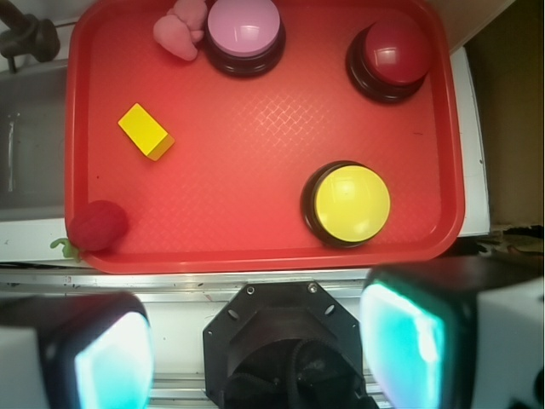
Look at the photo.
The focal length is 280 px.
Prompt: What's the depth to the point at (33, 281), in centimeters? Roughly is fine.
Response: 29

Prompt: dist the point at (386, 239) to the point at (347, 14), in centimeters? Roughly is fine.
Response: 25

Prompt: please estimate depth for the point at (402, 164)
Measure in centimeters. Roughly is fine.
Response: 30

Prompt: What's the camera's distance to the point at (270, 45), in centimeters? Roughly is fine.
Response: 27

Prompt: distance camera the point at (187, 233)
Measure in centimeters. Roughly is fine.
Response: 29

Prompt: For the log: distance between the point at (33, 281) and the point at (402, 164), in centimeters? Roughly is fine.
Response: 42

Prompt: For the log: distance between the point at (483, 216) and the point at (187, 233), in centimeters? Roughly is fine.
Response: 33

